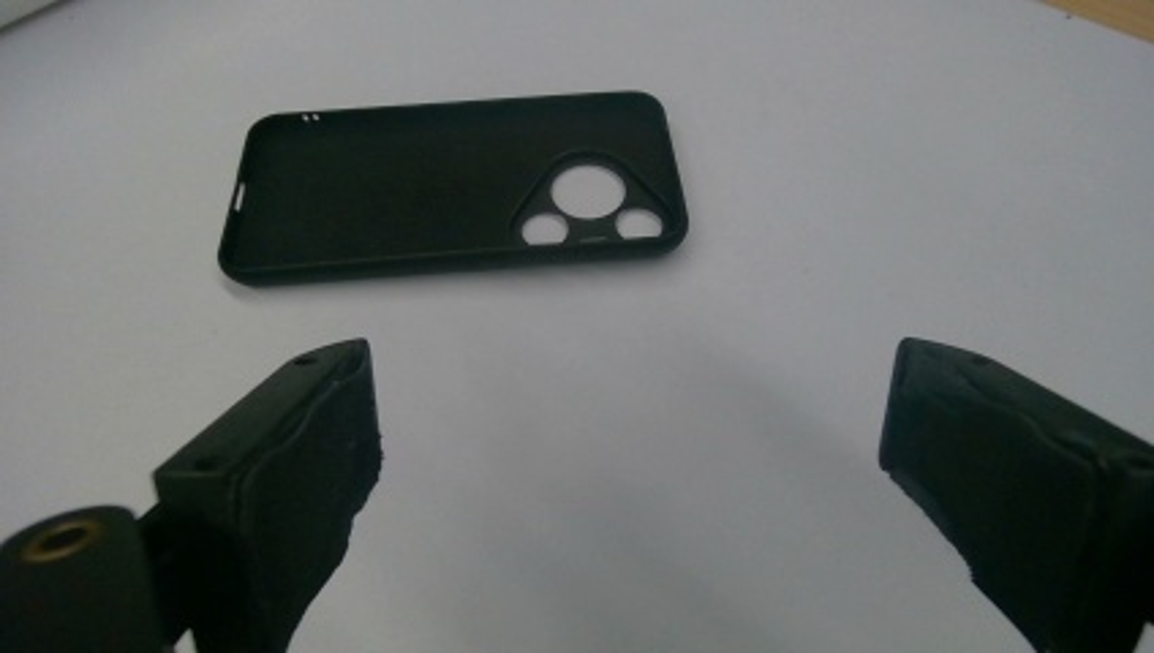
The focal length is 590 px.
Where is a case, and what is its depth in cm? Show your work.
Location: (412, 183)
Opposite edges: (231, 202), (676, 170)
Apparent size = sqrt((676 - 231)^2 + (202 - 170)^2) = 446 px
Physical size ≈ 17.0 cm
Distance = focal length * physical size / apparent size = 590 * 17.0 / 446 = 22.5 cm
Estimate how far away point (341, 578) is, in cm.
16.4
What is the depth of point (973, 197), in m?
0.229
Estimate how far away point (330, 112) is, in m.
0.239
